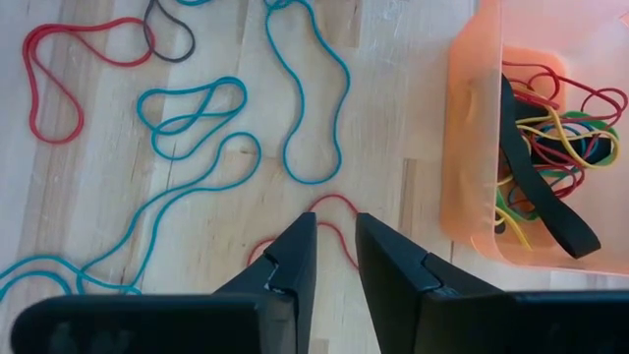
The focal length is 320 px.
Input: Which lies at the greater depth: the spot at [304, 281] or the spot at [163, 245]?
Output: spot at [163, 245]
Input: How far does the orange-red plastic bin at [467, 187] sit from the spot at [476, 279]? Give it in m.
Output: 0.161
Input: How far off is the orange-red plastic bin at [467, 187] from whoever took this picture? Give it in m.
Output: 0.210
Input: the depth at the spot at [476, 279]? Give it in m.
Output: 0.065
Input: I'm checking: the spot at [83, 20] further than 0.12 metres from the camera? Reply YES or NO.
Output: YES
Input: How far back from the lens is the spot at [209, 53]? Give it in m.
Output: 0.229
